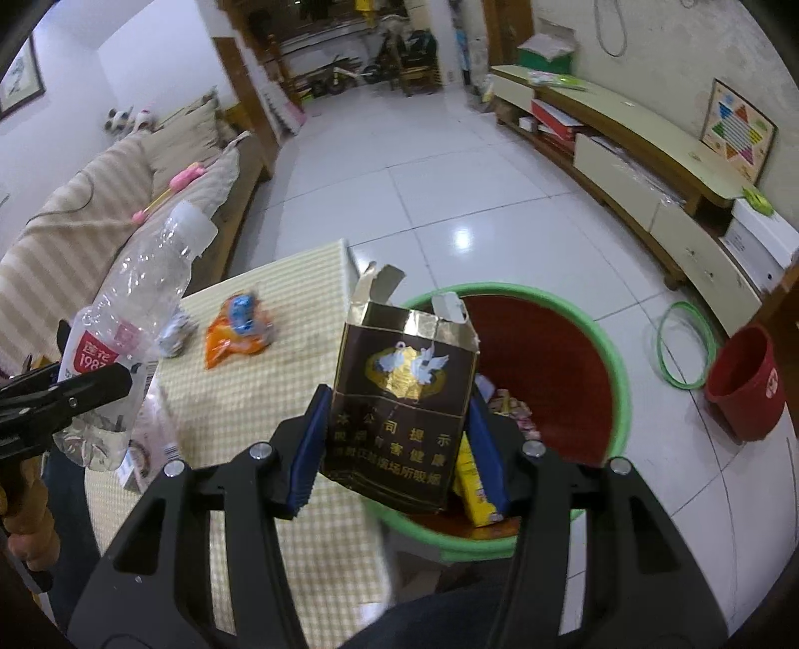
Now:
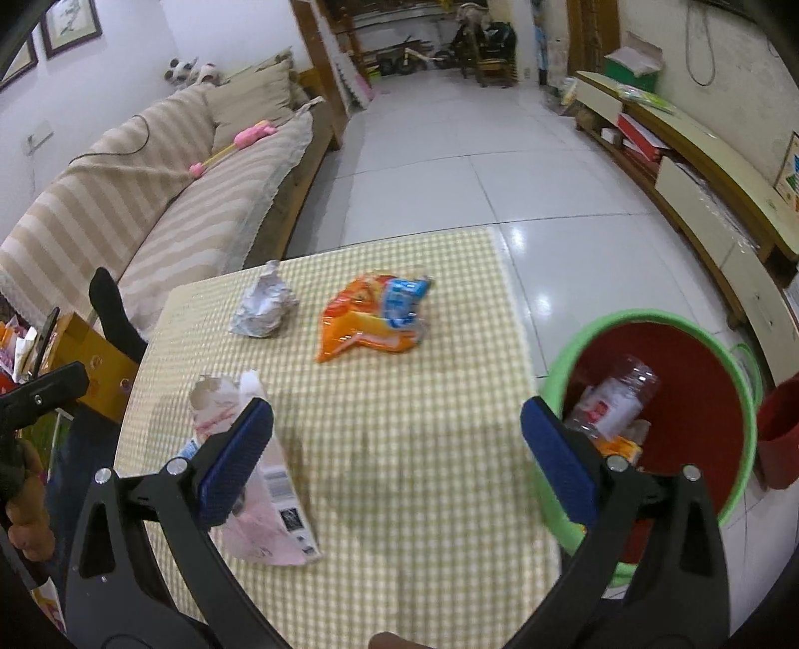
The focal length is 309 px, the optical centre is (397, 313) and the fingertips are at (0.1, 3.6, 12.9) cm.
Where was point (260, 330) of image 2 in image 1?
[170, 350]
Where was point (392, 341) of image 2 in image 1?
[244, 345]
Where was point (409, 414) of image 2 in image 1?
[259, 400]
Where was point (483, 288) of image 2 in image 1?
[326, 291]
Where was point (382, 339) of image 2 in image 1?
[238, 345]
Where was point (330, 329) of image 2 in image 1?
[209, 342]
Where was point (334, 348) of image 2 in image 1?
[213, 357]
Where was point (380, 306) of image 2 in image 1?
[229, 319]
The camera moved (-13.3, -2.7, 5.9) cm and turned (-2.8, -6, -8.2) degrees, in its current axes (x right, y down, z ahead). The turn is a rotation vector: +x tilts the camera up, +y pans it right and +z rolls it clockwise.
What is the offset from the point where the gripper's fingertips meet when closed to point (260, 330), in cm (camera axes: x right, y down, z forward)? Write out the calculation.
In image 1: (170, 350)
Lens distortion: too large to triangulate
Depth by eye ≈ 31.4 cm
Right of the camera ≈ -15.0 cm
Down from the camera ≈ 1.8 cm
From the fingertips = (right, down, depth) - fingertips = (-15.0, 1.8, 31.4) - (0.1, 3.6, 12.9) = (-15.1, -1.8, 18.5) cm
Is that point where the fingertips would close? no
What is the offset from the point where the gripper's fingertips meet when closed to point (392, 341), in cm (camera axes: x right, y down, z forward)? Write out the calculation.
In image 1: (244, 345)
Lens distortion: too large to triangulate
Depth by eye ≈ 27.1 cm
Right of the camera = (x - centre x) * depth / focal length = (392 - 397) * 27.1 / 309 = -0.4 cm
Down from the camera = (y - centre y) * depth / focal length = (341 - 313) * 27.1 / 309 = 2.5 cm
From the fingertips = (right, down, depth) - fingertips = (-0.4, 2.5, 27.1) - (0.1, 3.6, 12.9) = (-0.5, -1.1, 14.2) cm
Is that point where the fingertips would close? no
